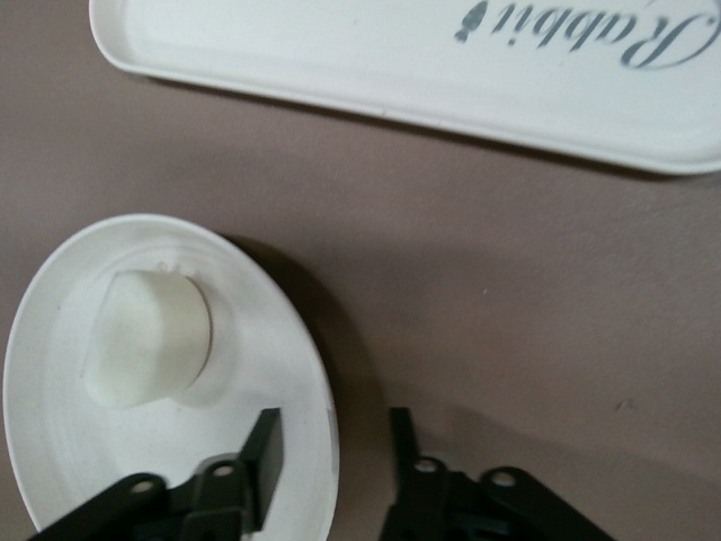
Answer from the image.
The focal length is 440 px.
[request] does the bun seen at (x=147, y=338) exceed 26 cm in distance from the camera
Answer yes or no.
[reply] No
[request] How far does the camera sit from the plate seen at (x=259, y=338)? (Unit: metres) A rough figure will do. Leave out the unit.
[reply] 0.20
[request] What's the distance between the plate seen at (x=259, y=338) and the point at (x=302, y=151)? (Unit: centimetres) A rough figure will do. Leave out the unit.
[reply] 9
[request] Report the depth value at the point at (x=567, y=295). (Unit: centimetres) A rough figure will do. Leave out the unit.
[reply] 17
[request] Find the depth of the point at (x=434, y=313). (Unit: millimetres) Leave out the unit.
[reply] 184
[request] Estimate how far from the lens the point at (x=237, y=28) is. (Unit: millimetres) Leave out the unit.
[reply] 208
